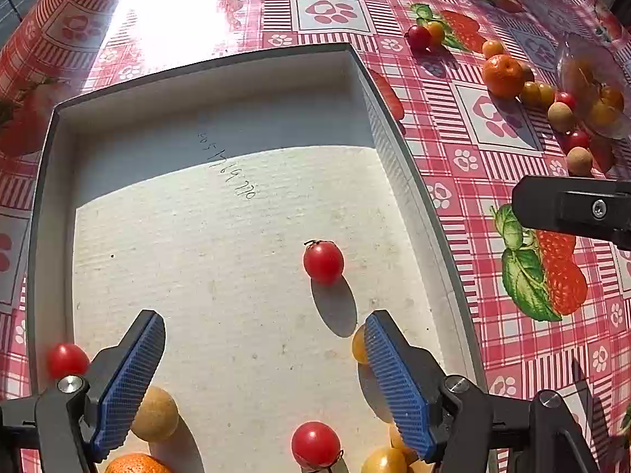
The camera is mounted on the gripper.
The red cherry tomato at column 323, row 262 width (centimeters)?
2.0 cm
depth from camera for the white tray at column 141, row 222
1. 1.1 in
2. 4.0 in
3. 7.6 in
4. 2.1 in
3.
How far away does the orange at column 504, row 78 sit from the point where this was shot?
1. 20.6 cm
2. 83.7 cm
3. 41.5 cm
1.
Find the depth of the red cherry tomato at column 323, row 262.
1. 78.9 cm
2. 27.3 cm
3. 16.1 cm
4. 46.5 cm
3.
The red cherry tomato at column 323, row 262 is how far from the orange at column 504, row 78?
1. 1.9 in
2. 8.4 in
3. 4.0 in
2.
